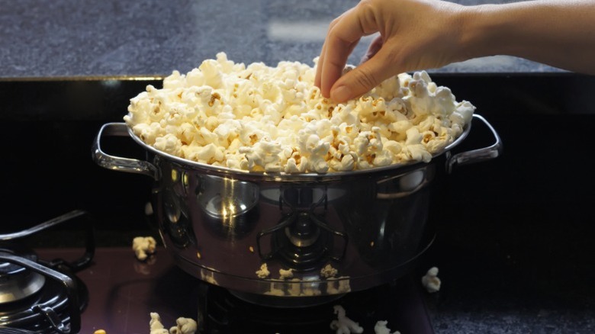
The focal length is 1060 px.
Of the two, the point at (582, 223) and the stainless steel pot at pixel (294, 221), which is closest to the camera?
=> the stainless steel pot at pixel (294, 221)
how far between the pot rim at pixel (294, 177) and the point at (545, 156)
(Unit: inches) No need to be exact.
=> ~16 in
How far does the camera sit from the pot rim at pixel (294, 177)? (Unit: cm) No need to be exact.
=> ~76 cm
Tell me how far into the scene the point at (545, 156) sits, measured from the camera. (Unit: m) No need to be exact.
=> ~1.08 m
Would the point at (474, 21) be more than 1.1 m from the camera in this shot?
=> no
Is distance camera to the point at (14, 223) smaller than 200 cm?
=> yes
